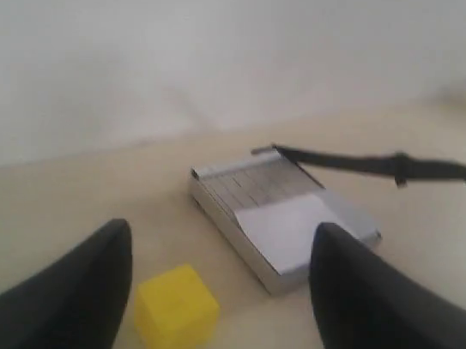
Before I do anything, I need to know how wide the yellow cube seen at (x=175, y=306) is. around 84 mm
